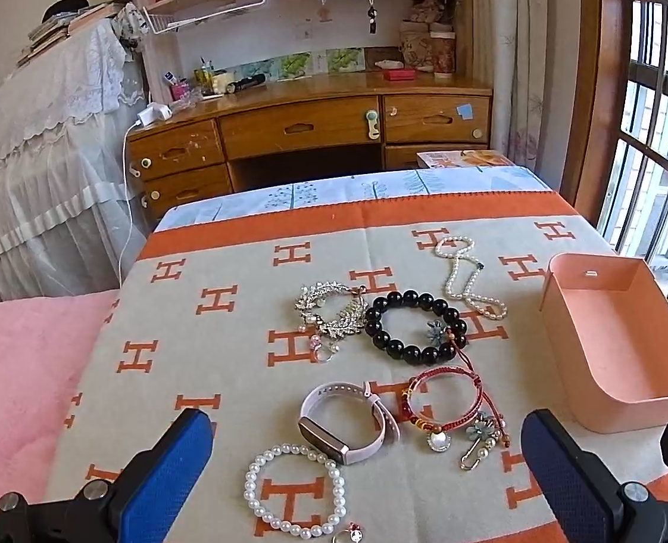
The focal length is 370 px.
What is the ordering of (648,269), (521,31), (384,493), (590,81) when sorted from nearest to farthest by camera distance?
(384,493) < (648,269) < (590,81) < (521,31)

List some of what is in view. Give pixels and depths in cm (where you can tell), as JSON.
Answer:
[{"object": "small ring", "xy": [347, 539]}, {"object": "pearl necklace", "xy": [465, 276]}, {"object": "black bead bracelet", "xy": [415, 326]}, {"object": "pink smart band", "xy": [347, 428]}, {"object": "empty pink box", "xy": [626, 343], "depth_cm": 26.7}, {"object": "wooden desk", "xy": [306, 125], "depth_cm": 105.1}]

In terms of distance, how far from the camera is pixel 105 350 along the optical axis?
0.36m

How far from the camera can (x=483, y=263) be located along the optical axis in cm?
39.1

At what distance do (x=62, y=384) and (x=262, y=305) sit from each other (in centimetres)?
43.7

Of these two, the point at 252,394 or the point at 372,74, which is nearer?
the point at 252,394

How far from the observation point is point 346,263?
1.371 feet

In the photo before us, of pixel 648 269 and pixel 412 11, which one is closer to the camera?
pixel 648 269

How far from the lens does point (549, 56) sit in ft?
2.58

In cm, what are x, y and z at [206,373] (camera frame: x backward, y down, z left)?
(-31.7, 9.2, 12.0)

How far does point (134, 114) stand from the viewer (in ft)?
3.82

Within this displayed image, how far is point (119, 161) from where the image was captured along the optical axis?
3.698 ft

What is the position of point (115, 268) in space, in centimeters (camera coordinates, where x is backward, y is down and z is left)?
(-121.7, -3.1, 83.4)

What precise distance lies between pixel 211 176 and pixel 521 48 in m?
1.05

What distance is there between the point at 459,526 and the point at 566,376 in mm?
147

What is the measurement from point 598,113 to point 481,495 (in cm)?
92.9

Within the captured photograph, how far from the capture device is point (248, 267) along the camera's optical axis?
439mm

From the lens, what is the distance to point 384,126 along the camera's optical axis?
3.416ft
